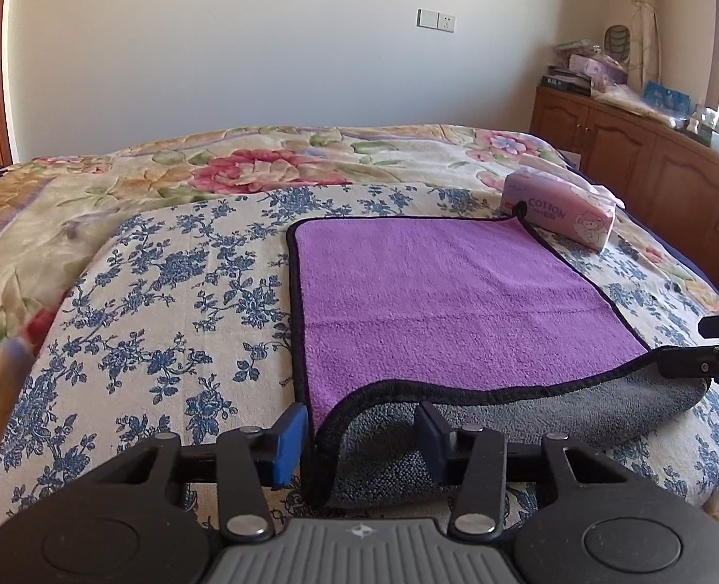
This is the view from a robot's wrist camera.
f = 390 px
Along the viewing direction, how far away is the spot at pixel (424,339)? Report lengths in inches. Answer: Approx. 9.8 inches.
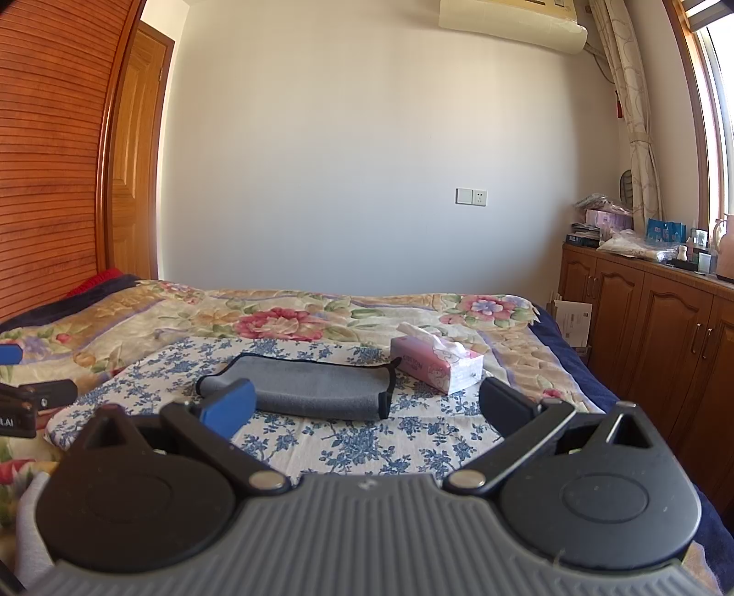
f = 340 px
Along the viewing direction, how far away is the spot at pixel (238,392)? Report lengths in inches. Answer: Approx. 4.4 inches.
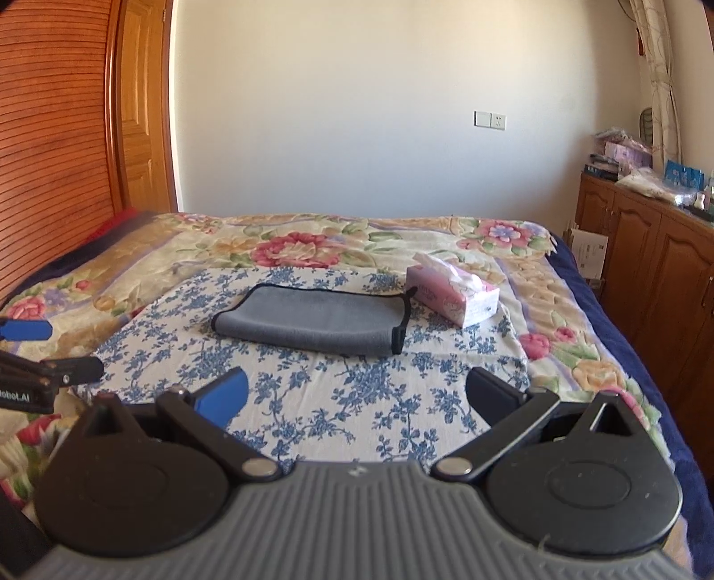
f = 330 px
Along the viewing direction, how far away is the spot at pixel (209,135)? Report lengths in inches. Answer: Approx. 66.7 inches.
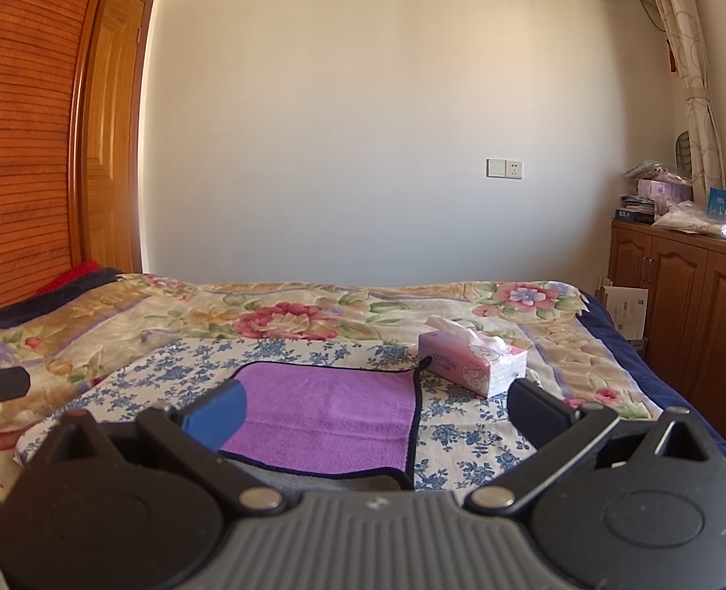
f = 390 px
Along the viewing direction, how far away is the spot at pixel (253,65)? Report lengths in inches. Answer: Approx. 65.3 inches.
